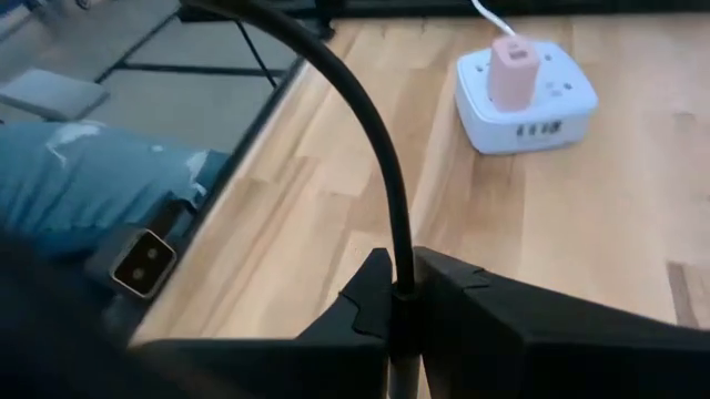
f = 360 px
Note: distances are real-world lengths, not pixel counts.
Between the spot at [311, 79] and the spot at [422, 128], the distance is 17 cm.
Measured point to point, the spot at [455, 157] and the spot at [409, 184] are 5 cm apart.
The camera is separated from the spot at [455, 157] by 33 cm.
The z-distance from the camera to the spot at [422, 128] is 36 cm.
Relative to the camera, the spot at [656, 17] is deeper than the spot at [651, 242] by 15 cm.
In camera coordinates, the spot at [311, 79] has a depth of 44 cm.
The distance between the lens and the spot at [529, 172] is 31 cm.
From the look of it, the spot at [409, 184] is 32 cm from the camera.
